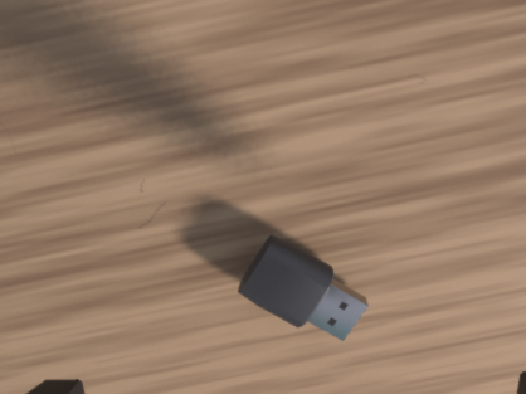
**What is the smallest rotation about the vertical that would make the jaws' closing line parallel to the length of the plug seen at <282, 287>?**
33 degrees

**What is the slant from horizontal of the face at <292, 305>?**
0 degrees

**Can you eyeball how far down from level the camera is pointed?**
72 degrees

